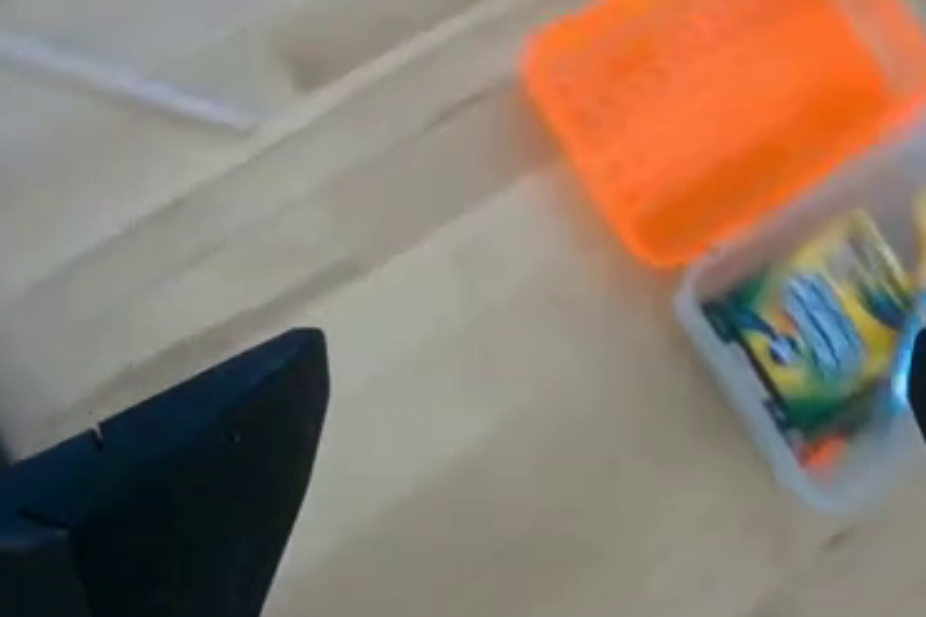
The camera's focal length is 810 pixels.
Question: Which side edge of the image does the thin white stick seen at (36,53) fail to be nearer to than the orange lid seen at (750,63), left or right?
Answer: Right

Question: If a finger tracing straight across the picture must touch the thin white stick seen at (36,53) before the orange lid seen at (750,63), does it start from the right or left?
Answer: Left

